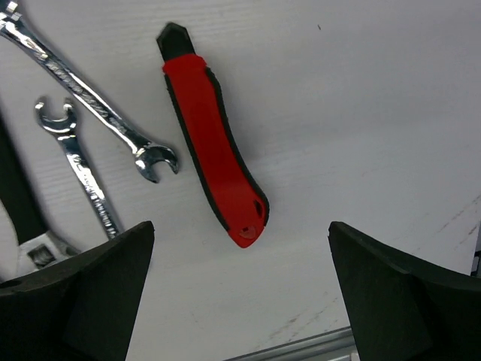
If this photo were mirrored left-to-right, would the black-handled adjustable wrench @ (42, 250) then appear to the right of the red-handled cutter @ (237, 201)? Format: JSON
Answer: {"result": "yes"}
If I nudge the black-handled adjustable wrench @ (42, 250) closer to the red-handled cutter @ (237, 201), which way does it travel in the photo, left or right? Format: JSON
Answer: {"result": "right"}
